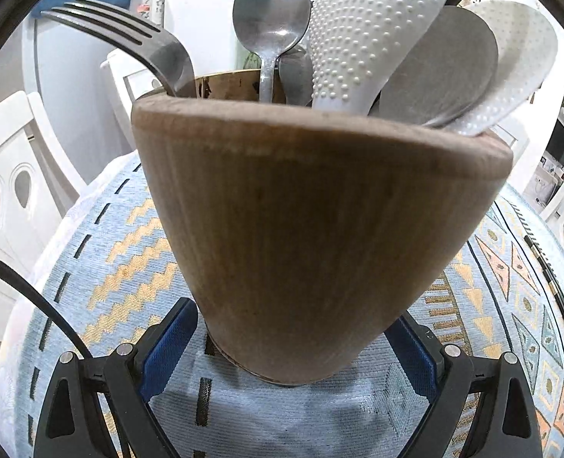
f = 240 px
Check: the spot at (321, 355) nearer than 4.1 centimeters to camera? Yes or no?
no
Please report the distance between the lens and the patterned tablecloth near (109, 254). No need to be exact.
14 centimeters
